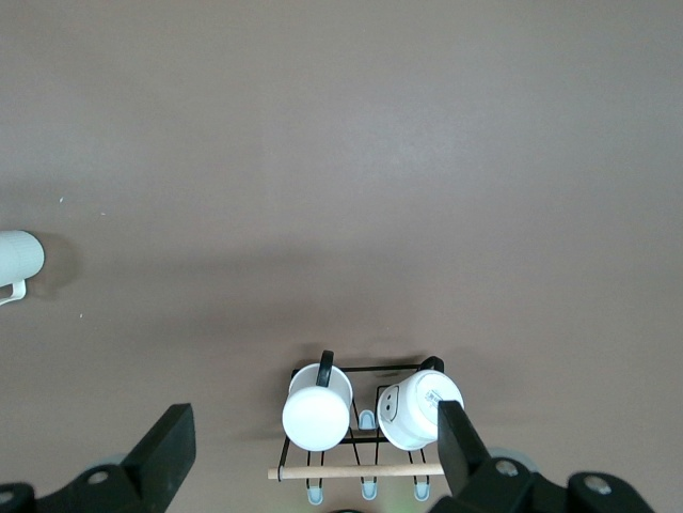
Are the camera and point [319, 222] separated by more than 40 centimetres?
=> Yes
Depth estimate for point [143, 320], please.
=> 66.2 centimetres
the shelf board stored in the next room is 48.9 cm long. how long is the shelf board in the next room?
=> the shelf board is 48.9 cm long.
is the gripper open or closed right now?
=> it's open
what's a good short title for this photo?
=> white mugs and a wire rack
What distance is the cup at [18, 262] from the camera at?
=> 58.8 centimetres
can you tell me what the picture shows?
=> two white mugs with dark handles sit upside down on a black wire rack with a wooden bar, another white mug is at the left edge, and black gripper fingers reach in from the bottom over a plain grey-beige surface.
